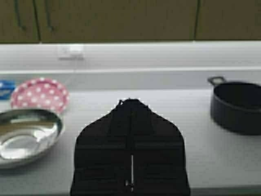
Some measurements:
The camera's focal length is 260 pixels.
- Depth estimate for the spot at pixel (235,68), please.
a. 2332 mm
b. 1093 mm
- b.
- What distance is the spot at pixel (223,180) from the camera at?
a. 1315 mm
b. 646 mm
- b.
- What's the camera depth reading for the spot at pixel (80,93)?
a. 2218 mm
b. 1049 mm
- b.
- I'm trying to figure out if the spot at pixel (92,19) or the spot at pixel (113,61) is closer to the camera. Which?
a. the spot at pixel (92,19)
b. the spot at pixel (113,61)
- a.
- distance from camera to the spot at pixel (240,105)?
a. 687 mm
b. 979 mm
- b.
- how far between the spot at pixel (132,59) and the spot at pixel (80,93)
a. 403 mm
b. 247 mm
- b.
